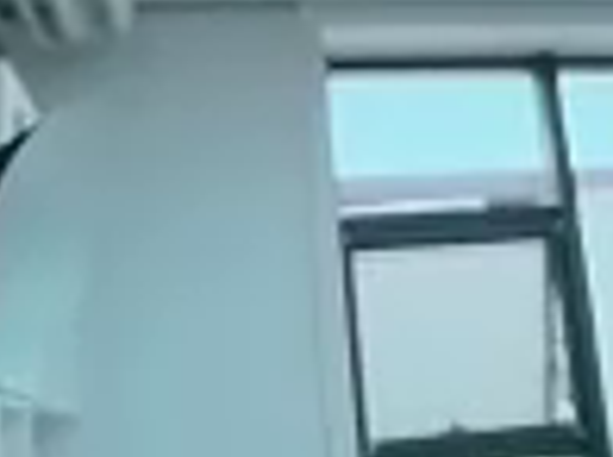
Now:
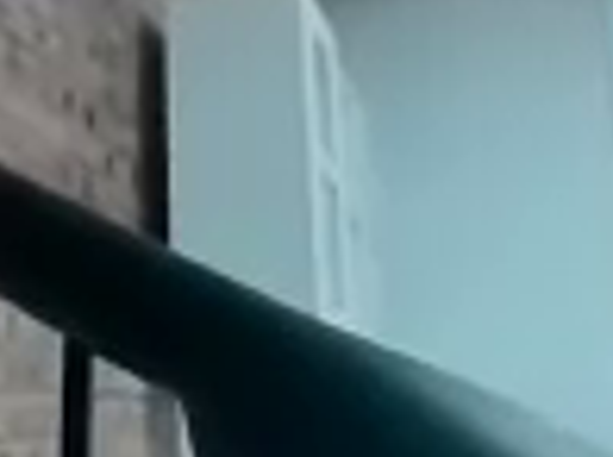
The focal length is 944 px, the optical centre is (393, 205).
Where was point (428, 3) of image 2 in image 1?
[138, 79]
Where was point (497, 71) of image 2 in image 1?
[198, 150]
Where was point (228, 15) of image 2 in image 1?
out of view
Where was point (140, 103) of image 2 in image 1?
out of view
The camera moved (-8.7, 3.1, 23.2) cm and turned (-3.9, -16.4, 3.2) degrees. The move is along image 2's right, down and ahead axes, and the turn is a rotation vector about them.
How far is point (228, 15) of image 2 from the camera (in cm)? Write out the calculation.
In image 1: out of view, so can't triangulate
Depth by eye ~ 171.9 cm
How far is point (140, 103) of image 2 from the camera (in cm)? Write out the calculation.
In image 1: out of view, so can't triangulate
Depth by eye ~ 171.2 cm
